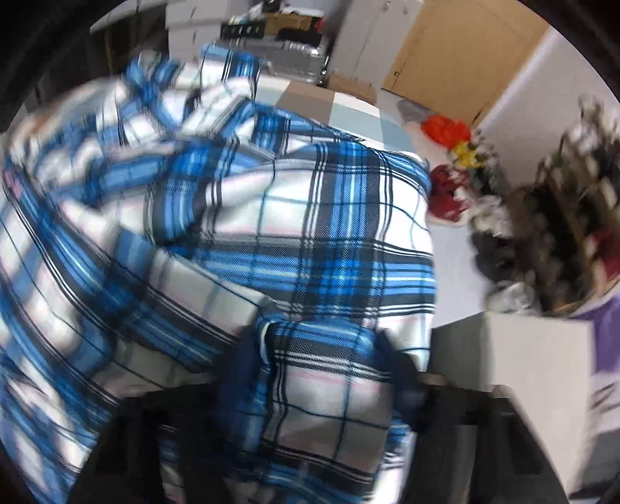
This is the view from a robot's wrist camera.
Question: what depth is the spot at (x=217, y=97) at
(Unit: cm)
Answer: Roughly 16 cm

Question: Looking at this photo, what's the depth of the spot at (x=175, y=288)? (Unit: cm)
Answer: Roughly 10 cm

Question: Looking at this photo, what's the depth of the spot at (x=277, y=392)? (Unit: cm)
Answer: Roughly 9 cm

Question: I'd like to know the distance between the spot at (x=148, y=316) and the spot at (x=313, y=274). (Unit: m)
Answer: Roughly 0.09 m

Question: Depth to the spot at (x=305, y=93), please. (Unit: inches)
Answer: Roughly 9 in

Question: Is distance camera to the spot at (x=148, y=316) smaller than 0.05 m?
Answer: No

